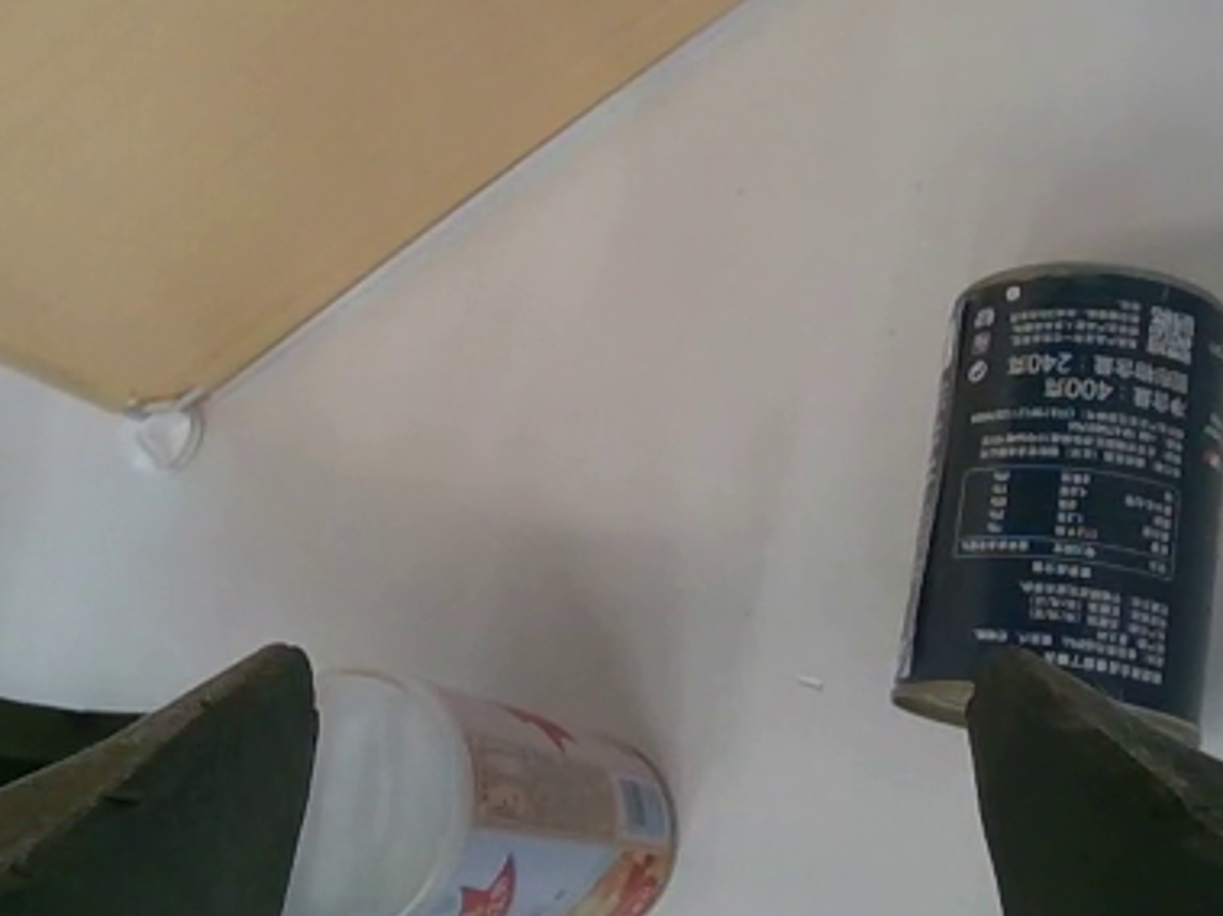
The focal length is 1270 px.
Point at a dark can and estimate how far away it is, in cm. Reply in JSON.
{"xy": [1079, 446], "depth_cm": 29.3}
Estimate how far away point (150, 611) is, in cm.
51.3
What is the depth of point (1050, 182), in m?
0.392
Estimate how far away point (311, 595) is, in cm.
47.7
